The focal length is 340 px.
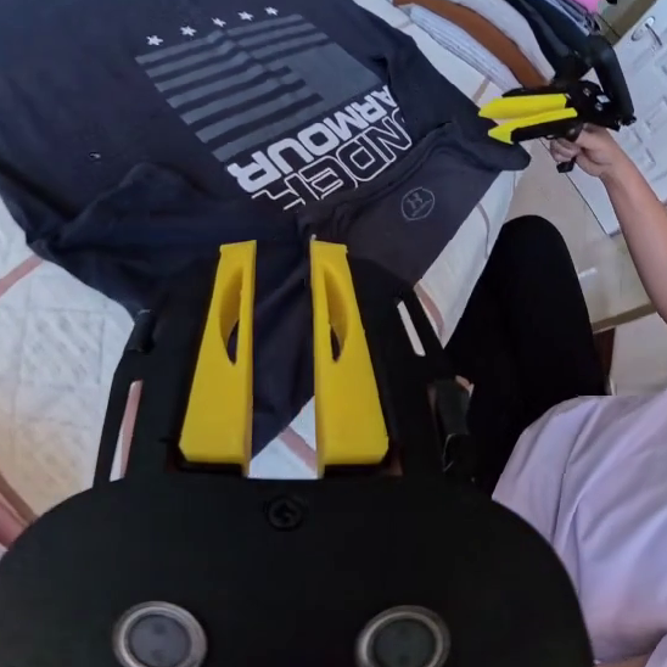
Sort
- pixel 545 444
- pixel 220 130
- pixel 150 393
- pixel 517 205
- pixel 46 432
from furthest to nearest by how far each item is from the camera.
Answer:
pixel 517 205 > pixel 545 444 > pixel 220 130 > pixel 46 432 > pixel 150 393

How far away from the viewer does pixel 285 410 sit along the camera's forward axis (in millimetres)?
255

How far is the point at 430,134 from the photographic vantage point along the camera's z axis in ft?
1.298

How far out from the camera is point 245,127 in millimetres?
287

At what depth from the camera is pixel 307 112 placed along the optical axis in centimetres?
32.3

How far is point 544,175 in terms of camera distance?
175.0cm

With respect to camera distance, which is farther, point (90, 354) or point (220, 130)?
point (220, 130)

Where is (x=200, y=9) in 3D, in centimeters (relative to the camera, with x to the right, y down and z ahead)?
(-16.8, -43.4, 29.7)

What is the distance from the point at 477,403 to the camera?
1.521 ft

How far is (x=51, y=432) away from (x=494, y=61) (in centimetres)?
83.5

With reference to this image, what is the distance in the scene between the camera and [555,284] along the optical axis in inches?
20.28

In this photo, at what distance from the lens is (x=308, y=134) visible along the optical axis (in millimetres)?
317

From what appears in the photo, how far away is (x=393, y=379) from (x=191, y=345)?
50mm

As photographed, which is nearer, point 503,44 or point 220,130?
point 220,130

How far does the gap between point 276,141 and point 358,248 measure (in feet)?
0.445

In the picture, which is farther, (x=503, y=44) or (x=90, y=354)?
(x=503, y=44)

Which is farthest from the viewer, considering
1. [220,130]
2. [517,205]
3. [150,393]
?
[517,205]

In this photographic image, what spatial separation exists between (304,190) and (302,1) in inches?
15.49

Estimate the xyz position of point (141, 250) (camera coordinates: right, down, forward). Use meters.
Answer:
(-0.142, -0.057, 0.222)

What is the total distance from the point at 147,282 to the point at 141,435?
187 millimetres

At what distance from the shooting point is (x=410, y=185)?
36.0 cm

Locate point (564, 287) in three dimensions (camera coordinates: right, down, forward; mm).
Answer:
(392, -55, 516)

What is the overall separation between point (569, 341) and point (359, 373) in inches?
21.57
